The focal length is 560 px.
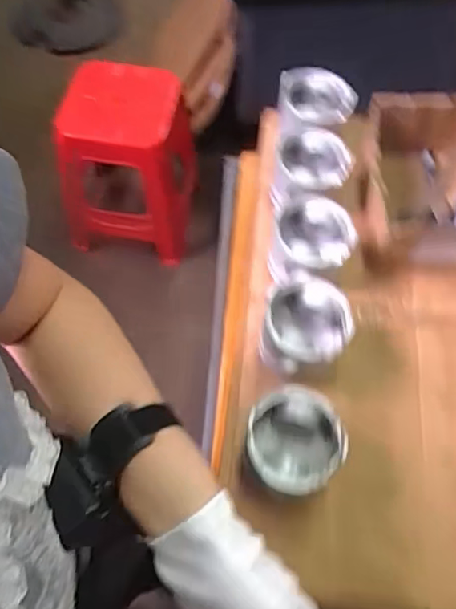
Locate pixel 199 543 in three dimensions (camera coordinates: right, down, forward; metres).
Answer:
(-0.017, 0.137, 0.324)

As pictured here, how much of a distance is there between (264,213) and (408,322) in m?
0.228

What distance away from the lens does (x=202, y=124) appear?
1802mm

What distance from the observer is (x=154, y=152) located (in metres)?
1.667

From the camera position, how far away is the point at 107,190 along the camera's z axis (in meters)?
1.754

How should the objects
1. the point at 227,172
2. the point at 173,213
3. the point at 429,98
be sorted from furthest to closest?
the point at 173,213 → the point at 227,172 → the point at 429,98

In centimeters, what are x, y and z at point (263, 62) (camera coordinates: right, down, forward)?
(9.5, -65.4, 149.8)

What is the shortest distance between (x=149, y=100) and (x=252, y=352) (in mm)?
961

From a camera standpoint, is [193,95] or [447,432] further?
[193,95]

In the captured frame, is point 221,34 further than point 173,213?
No

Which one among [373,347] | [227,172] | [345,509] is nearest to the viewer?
[345,509]

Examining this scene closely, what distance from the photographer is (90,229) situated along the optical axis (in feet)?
5.380

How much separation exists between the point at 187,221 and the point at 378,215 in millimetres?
1165

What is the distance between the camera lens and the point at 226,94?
1687mm

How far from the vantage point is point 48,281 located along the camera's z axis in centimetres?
42.7

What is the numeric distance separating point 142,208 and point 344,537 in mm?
1333

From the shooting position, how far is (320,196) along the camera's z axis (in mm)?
667

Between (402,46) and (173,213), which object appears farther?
(173,213)

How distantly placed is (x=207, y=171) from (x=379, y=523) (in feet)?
4.470

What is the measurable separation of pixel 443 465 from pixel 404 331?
0.513 ft

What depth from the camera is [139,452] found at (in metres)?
0.359

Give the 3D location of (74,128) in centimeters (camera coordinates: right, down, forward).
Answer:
(-37.1, -42.6, 133.9)

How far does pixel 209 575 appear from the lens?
0.320m
